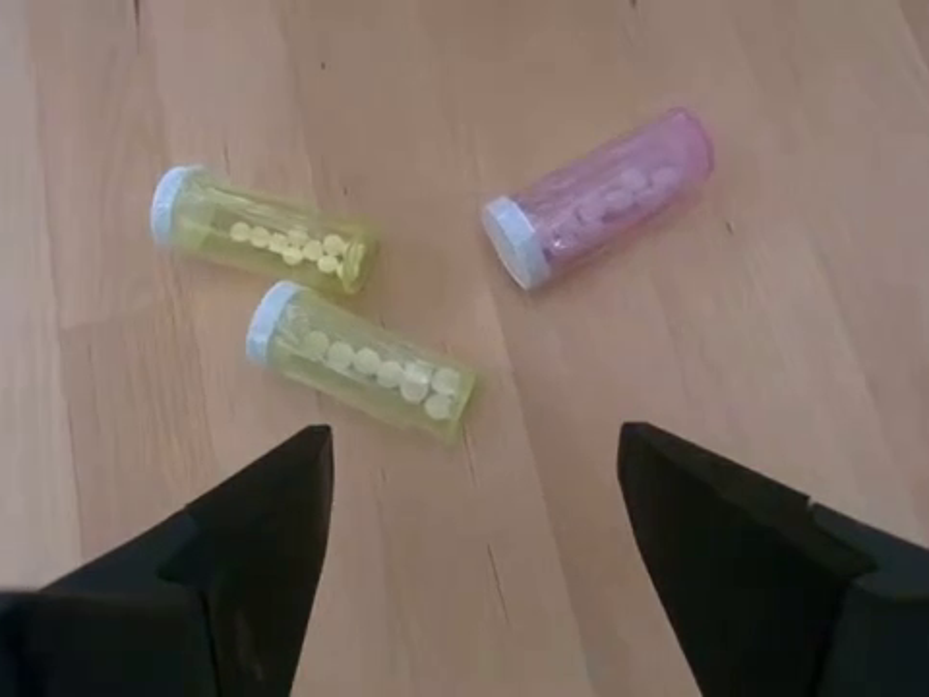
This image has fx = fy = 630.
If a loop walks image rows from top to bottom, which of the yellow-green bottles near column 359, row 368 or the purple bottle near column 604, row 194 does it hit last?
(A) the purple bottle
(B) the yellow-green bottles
B
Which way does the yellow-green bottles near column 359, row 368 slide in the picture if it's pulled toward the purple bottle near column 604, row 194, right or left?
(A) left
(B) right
B
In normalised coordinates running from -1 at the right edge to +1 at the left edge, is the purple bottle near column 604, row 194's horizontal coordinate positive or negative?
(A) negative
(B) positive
A
